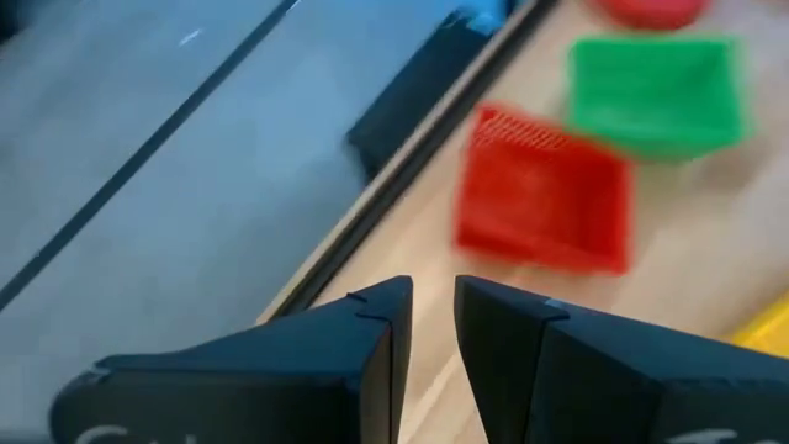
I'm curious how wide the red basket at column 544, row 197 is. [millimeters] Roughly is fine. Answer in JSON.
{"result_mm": 159}

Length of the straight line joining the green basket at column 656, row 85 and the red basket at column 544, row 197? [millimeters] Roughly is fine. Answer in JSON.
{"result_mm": 188}

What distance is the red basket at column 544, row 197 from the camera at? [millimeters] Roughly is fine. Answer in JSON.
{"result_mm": 428}

